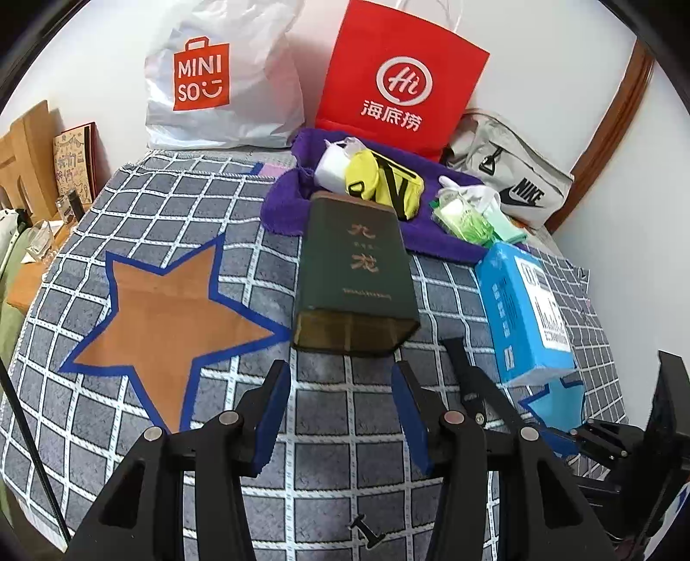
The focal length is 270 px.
Q: Is the red bag @ (400, 77) located more distant from the camera compared to the spot at pixel (145, 261)? True or false?
A: True
Q: What is the depth separation between the checked cloth @ (129, 215) and the spot at pixel (265, 122), the farther of the two? I need it in mm. Reply in plain English.
A: Along the optical axis, the spot at pixel (265, 122) is offset behind the checked cloth @ (129, 215) by 81 millimeters.
Q: If I'm looking through this camera, how far away is the dark green tin @ (355, 268)? I need it in mm. Reply in plain English.
A: The z-distance from the camera to the dark green tin @ (355, 268) is 171 millimeters.
Q: Please report the distance between the lens and the spot at pixel (484, 288). I need it in mm. Reply in plain English.
A: The spot at pixel (484, 288) has a depth from the camera of 282 millimeters.
Q: What's nearer the camera in this picture, the spot at pixel (161, 399) or the spot at pixel (159, 278)? Reply in plain English.
A: Out of the spot at pixel (161, 399) and the spot at pixel (159, 278), closest to the camera is the spot at pixel (161, 399).
Q: What is the true 3D distance from the dark green tin @ (355, 268) to the red bag @ (400, 77)? I need it in mm. Reply in plain English.
A: As the crow flies, the dark green tin @ (355, 268) to the red bag @ (400, 77) is 338 millimeters.
Q: Is the spot at pixel (505, 113) nearer to the camera than the spot at pixel (329, 492), or the other way round? Reply in plain English.
A: Of the spot at pixel (329, 492) and the spot at pixel (505, 113), the shallower in depth is the spot at pixel (329, 492).
